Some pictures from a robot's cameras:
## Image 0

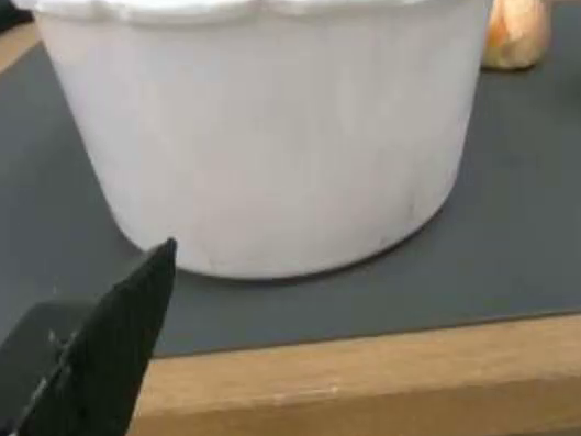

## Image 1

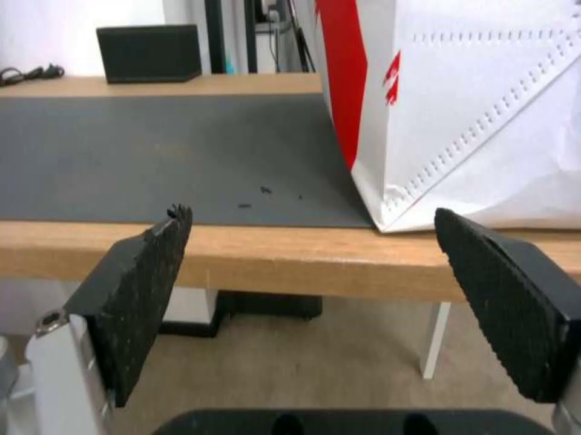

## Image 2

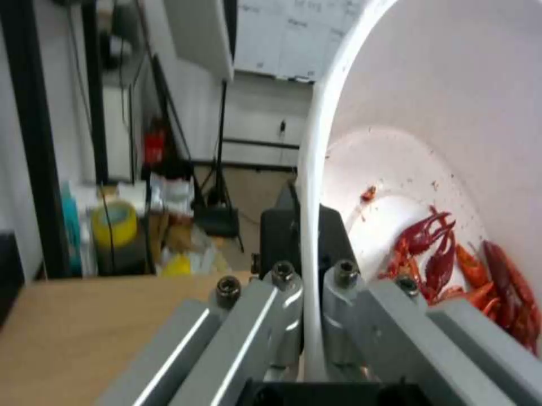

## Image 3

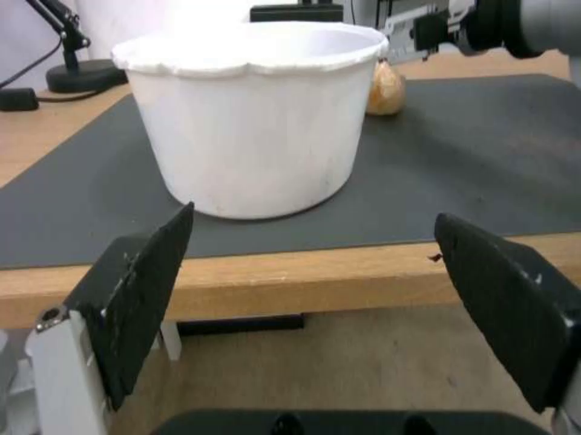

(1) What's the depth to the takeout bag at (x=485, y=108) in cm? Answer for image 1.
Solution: It's about 17.4 centimetres away.
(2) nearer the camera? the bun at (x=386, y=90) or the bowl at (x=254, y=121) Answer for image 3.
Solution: That would be the bowl.
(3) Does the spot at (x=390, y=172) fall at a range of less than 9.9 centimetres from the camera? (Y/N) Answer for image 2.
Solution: N
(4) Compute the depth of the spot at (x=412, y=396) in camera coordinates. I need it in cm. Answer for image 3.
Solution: About 94.8 centimetres from the camera.
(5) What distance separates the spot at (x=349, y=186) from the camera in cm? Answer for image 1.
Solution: 26.2 centimetres.
